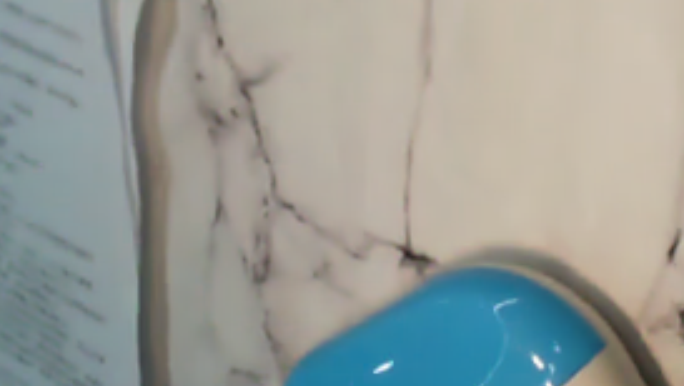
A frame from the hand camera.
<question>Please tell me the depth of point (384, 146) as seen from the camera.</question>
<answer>36.8 cm.</answer>
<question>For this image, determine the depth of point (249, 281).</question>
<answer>43.2 cm.</answer>
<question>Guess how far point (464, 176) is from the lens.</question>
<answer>35.0 cm.</answer>
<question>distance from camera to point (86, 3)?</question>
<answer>42.8 cm.</answer>
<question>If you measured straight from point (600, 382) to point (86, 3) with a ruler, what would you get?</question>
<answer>23.2 cm.</answer>
